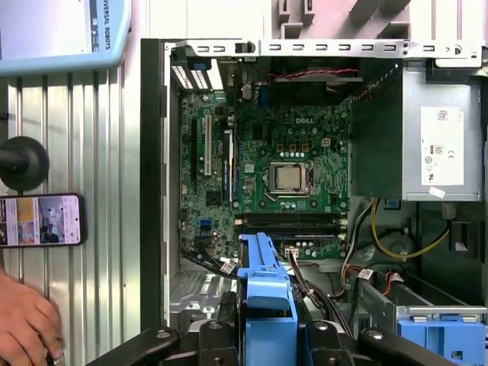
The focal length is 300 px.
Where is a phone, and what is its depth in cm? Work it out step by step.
Position in the image: (40, 220)
Edge pixels: (40, 194), (42, 246)
Size in pixels = sqrt((42 - 40)**2 + (246 - 194)**2) = 52 px
Physical size ~ 7.8 cm
Depth = focal length * physical size / size in pixels = 300 * 7.8 / 52 = 45.0 cm
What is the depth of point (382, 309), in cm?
32.0
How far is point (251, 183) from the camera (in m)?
0.439
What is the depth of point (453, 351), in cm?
28.6
